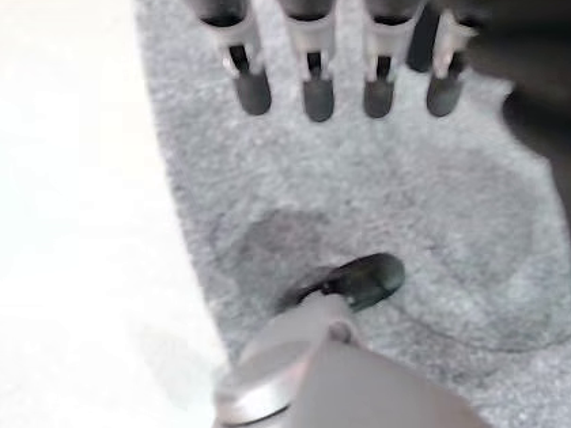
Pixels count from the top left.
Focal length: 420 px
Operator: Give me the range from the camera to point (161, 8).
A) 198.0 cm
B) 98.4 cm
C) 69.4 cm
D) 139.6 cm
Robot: C
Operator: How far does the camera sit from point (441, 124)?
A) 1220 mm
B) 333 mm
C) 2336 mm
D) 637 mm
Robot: D
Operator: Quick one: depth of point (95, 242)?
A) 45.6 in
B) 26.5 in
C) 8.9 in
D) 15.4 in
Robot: B
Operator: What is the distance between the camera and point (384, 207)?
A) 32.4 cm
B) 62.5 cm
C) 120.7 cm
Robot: B
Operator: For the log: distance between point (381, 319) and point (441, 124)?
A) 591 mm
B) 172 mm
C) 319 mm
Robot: C
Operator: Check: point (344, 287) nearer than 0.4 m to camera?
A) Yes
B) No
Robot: B
